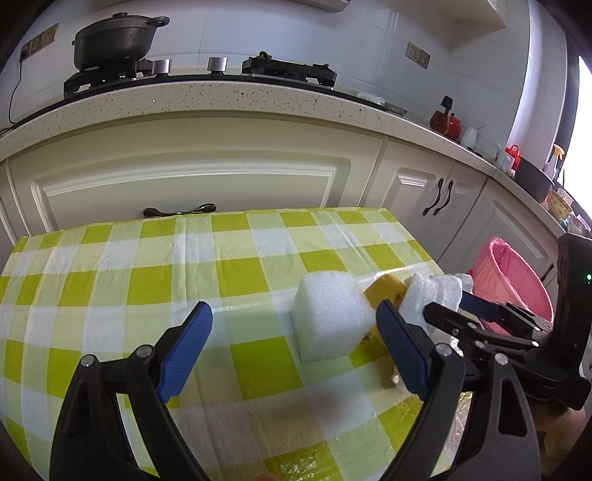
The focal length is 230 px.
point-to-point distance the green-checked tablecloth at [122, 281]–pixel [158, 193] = 16 cm
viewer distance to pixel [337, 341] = 18 cm
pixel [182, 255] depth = 27 cm
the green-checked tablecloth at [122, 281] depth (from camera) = 21 cm
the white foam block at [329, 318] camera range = 17 cm
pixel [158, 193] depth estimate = 31 cm
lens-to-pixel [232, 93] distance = 23 cm
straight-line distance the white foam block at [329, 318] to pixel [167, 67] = 43 cm
